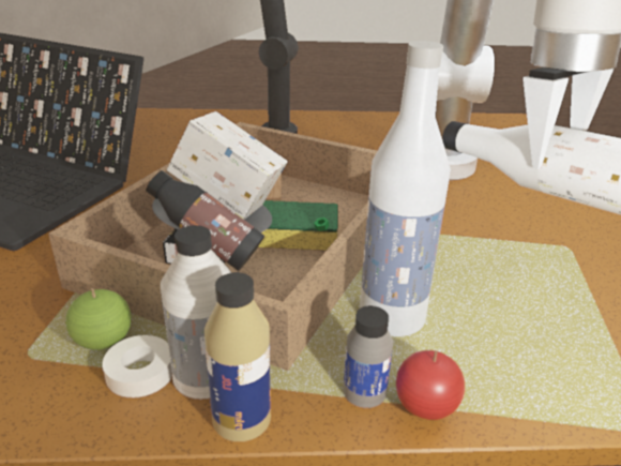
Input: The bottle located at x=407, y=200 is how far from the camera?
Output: 53.8 cm.
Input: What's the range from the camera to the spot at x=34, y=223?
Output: 78.7 cm.
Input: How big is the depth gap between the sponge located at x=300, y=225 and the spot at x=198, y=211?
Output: 13.4 cm.
